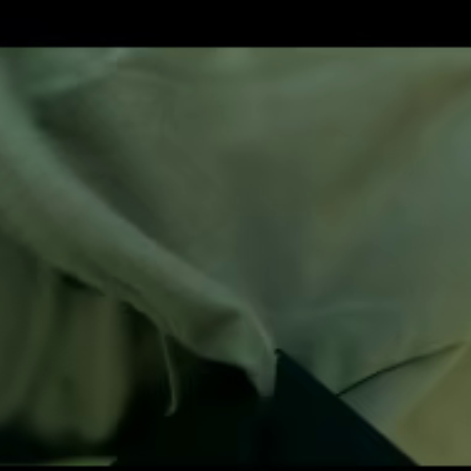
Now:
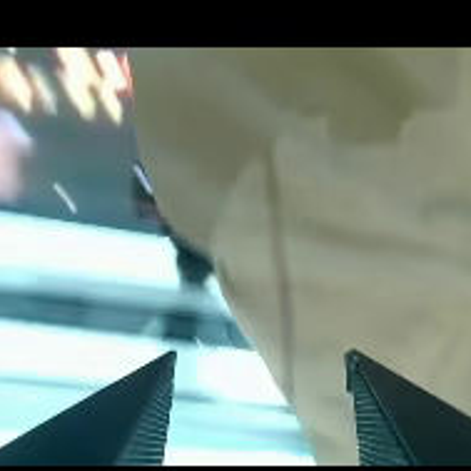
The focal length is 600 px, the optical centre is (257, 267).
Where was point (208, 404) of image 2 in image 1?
out of view
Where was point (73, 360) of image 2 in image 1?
out of view
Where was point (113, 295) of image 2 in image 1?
out of view
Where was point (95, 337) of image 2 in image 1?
out of view
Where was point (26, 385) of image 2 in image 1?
out of view
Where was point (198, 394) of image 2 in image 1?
out of view
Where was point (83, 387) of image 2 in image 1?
out of view
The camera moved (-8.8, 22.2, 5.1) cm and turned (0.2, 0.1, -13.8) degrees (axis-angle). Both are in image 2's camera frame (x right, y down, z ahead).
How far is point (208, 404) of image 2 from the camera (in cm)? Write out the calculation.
Same point in image 1: out of view, so can't triangulate
Estimated depth: about 27.4 cm
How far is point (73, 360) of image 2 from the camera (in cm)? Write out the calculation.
Same point in image 1: out of view, so can't triangulate
Estimated depth: about 26.2 cm
